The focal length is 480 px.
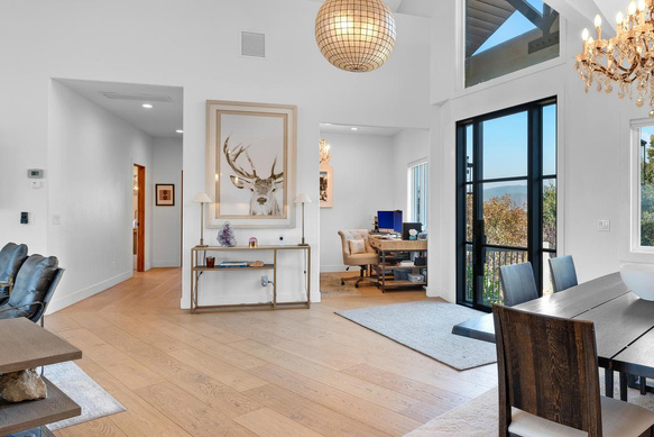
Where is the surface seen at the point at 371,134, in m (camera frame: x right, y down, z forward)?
(0.93, -1.62, 9.11)

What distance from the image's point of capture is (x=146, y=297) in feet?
22.9

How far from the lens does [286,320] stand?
5.36 metres

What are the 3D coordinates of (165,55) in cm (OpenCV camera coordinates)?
(-176, -187, 590)

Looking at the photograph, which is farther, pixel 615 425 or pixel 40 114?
pixel 40 114

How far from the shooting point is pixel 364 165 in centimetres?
918

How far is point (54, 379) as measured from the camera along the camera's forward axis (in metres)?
3.84

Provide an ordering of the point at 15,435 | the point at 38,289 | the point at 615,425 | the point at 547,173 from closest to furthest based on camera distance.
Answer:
the point at 615,425 < the point at 15,435 < the point at 38,289 < the point at 547,173

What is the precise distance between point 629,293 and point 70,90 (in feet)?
20.4

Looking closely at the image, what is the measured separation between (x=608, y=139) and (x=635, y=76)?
1523 mm

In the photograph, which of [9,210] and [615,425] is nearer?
[615,425]

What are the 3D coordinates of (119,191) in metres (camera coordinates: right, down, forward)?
(-3.01, -0.43, 8.05)

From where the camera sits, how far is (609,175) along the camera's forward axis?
370 cm

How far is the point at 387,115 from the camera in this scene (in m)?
6.26

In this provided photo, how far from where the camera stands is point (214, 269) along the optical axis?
587cm

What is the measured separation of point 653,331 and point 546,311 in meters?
0.43

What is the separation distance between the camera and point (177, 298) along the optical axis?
6.85m

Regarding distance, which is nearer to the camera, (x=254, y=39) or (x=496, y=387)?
(x=496, y=387)

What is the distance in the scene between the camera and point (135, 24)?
5832 millimetres

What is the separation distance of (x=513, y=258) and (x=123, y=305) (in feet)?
15.3

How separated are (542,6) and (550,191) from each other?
74.1 inches

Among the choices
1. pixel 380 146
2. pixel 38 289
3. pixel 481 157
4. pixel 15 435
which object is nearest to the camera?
pixel 15 435

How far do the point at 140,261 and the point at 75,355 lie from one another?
7.64 m
